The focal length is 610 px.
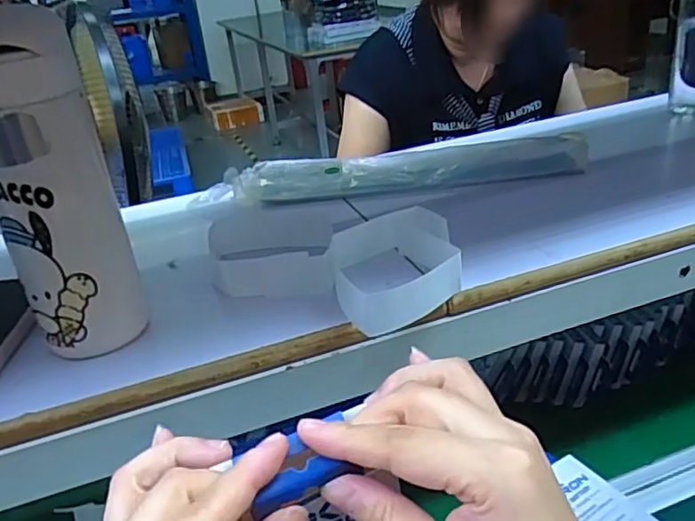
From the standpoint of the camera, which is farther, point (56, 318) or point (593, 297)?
point (593, 297)

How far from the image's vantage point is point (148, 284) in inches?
17.72

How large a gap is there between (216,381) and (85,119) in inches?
6.39

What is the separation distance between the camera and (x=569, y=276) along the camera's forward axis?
420 mm

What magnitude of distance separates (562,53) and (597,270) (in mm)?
800

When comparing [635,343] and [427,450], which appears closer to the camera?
[427,450]

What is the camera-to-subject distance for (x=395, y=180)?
1.864 ft

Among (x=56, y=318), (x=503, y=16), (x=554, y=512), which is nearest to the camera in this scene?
(x=554, y=512)

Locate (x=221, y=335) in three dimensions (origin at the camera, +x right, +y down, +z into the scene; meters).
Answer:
(-0.085, 0.051, 0.412)

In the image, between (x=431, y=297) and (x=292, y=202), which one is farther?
(x=292, y=202)

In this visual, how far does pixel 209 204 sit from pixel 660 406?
537mm

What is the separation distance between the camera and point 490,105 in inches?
43.37

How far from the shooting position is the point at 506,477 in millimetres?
212

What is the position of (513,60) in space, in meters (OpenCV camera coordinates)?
(0.289, -0.349, 1.068)

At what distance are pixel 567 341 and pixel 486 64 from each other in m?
0.599

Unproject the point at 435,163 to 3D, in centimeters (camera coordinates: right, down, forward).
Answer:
(8.3, -9.2, 58.0)

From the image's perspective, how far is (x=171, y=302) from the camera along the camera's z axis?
0.432 metres

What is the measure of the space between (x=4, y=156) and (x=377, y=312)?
0.716 ft

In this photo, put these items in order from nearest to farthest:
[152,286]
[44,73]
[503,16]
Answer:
[44,73] < [152,286] < [503,16]

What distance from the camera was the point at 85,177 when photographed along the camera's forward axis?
338 millimetres

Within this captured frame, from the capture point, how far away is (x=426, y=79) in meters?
1.091

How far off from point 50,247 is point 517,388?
46.1cm

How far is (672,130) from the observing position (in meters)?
0.686
